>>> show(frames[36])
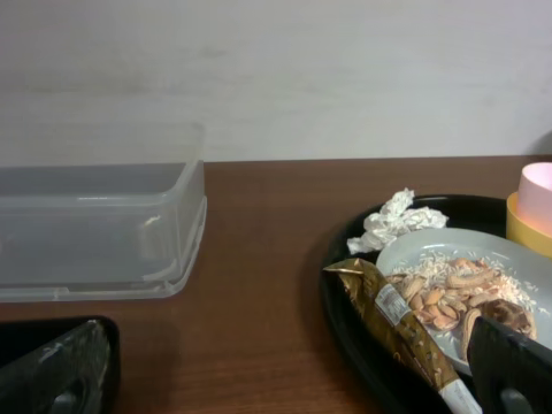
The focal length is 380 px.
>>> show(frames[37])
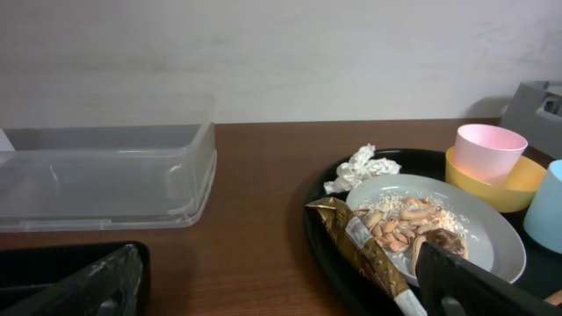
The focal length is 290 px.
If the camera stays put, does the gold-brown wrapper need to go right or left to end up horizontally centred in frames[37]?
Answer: left
